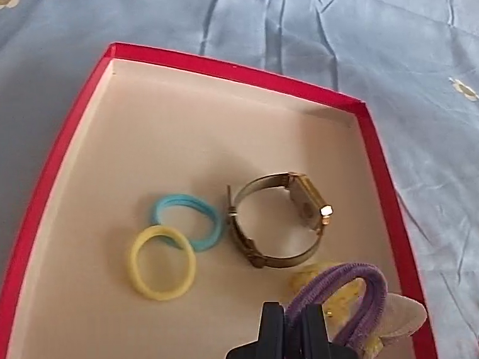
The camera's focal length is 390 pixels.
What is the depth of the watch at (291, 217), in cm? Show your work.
Physical span ≈ 6.1 cm
Edge pixels: (231, 233), (331, 208)
Span in pixels = sqrt((331 - 231)^2 + (233 - 208)^2) = 103 px
Distance = focal length * physical span / span in pixels = 390 * 6.1 / 103 = 23.1 cm
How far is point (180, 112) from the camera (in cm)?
26.5
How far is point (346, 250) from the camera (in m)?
0.246
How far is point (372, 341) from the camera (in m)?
0.130
